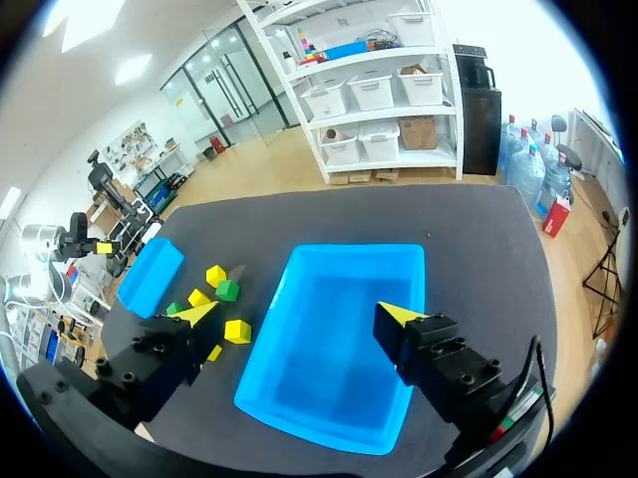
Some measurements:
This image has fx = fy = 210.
[request] How far are the surface at [352, 336] and the surface at [218, 108] from each other?
[A] 2724 mm
[B] 7325 mm
[C] 4467 mm
[reply] C
[request] What is the direct line distance between the surface at [421, 296] and the surface at [337, 98]?
[A] 1948 mm
[B] 3869 mm
[C] 1382 mm
[D] 2745 mm
[reply] C
[request] Please report the distance between the lens and the surface at [317, 318].
[A] 569 mm
[B] 279 mm
[reply] B
[request] ok so the surface at [352, 336] and the surface at [421, 296], which one is further away from the camera in this shot
[A] the surface at [421, 296]
[B] the surface at [352, 336]
[reply] B
[request] quick check: the surface at [194, 187] or the surface at [462, 241] closer to cam?
[A] the surface at [194, 187]
[B] the surface at [462, 241]
[reply] B
[request] camera to the surface at [337, 98] distance pls
[A] 2583 mm
[B] 5673 mm
[C] 12458 mm
[D] 1176 mm
[reply] D
[request] What's the camera's distance to the surface at [218, 108]?
[A] 5094 mm
[B] 3387 mm
[reply] B
[request] What's the 3D distance the surface at [194, 187] to the surface at [317, 318]?
[A] 3723 mm
[B] 1666 mm
[C] 1114 mm
[D] 2490 mm
[reply] A
